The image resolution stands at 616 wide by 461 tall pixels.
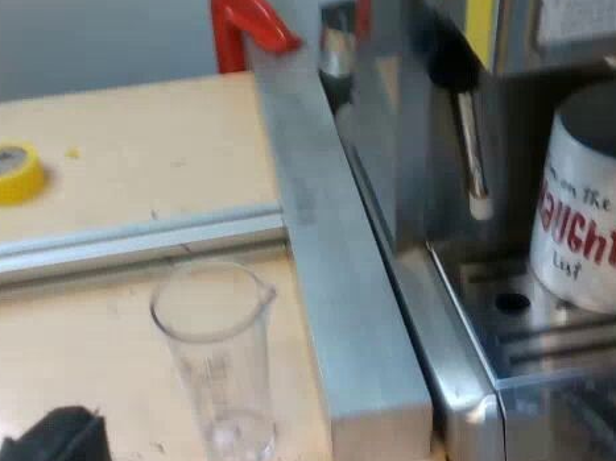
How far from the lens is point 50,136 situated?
2.277 ft

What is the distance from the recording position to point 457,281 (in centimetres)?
44.0

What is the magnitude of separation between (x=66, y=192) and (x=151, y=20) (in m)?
0.263

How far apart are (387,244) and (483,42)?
20.7cm

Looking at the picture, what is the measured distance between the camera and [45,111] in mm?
730

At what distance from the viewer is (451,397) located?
0.382 meters

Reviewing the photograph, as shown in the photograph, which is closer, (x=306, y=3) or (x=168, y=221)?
(x=168, y=221)

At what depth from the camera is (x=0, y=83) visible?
2.766 feet

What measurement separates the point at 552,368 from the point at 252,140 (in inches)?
13.98

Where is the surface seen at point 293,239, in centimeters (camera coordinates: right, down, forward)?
(-0.9, 0.5, 48.7)

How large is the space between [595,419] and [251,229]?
17.47 inches

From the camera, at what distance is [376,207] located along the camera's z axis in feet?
1.633

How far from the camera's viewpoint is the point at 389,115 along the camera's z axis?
435 mm

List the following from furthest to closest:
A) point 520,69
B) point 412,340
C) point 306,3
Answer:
point 306,3, point 412,340, point 520,69

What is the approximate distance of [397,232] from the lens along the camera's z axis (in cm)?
46.0

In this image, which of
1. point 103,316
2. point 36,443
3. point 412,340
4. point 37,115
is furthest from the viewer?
point 37,115

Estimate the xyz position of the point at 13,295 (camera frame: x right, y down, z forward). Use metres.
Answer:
(-0.197, 0.044, 0.537)

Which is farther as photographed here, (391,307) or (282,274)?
(282,274)

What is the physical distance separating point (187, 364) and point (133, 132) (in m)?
0.377

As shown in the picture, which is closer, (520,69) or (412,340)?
(520,69)

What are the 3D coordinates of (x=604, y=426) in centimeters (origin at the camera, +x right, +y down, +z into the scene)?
(3.7, 2.5, 9.9)

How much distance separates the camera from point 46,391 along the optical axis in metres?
0.471

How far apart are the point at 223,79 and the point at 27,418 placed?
0.395 metres
